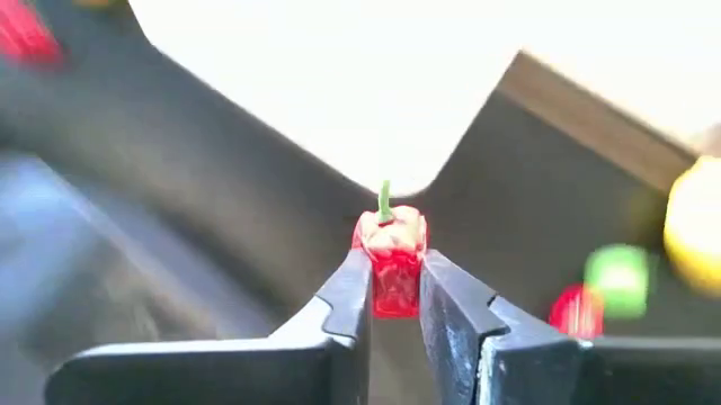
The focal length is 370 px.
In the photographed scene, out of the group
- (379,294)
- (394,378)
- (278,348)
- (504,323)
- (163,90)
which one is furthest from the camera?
(163,90)

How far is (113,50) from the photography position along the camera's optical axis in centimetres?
29.9

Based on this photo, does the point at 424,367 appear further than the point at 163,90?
No

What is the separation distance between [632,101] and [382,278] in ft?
0.97

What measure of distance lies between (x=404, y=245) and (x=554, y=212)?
0.21 meters

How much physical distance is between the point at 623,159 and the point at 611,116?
0.04 meters

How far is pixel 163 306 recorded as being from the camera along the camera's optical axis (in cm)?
26.4

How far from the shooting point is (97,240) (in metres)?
0.27

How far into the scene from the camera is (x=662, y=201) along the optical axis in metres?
0.27

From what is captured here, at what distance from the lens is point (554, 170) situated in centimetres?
28.0

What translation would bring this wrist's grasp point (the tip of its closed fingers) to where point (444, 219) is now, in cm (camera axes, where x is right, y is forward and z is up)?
(4.8, 16.5, 0.6)

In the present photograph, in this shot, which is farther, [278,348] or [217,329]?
[217,329]

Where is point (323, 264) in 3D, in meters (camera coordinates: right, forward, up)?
(-0.031, 0.270, -0.045)

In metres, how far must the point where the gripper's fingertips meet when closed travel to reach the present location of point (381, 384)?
0.18

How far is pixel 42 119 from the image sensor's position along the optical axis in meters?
0.29

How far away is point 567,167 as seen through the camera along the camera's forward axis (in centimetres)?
28.0

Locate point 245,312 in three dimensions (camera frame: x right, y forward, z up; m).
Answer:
(-0.088, 0.264, -0.079)

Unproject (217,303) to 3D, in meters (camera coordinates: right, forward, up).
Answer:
(-0.108, 0.265, -0.073)

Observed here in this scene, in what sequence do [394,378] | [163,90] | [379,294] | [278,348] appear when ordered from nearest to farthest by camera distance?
[278,348]
[379,294]
[394,378]
[163,90]

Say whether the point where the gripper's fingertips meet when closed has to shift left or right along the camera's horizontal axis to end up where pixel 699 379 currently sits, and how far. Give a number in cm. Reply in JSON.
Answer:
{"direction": "right", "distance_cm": 2.2}

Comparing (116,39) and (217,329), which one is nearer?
(217,329)

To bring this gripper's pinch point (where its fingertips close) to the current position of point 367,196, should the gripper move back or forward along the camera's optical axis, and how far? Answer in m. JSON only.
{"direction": "forward", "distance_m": 0.168}

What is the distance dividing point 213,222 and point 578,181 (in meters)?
0.28

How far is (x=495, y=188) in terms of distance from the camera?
277mm

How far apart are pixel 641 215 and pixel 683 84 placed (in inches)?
4.52

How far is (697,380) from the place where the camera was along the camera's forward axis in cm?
3.6

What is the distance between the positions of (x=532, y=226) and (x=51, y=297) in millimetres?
358
